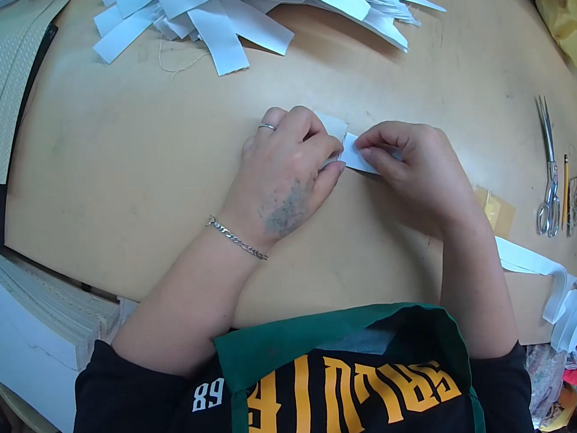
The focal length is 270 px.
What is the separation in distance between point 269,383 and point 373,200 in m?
0.193

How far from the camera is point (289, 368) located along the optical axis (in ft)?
0.586

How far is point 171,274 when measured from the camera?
0.208 m

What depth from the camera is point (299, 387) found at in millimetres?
166

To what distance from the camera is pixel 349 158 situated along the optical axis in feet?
0.804

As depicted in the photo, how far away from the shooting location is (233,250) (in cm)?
19.8

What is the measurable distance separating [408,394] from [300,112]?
0.766ft

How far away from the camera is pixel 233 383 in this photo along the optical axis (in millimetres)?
145

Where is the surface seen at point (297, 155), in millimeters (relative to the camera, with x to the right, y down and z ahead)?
(6, -42, 183)

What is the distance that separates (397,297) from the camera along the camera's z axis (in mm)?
266

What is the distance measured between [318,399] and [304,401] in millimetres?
13

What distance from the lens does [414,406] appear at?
0.468 feet

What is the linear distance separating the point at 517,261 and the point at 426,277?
191 mm

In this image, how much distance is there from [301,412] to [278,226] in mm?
138

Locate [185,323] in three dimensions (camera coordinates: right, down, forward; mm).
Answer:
(-82, 83, 188)

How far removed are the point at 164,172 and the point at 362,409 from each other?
0.265 meters

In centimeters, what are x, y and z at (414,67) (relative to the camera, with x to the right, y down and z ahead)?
(14.1, -17.2, 24.5)

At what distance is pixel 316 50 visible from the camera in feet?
0.755
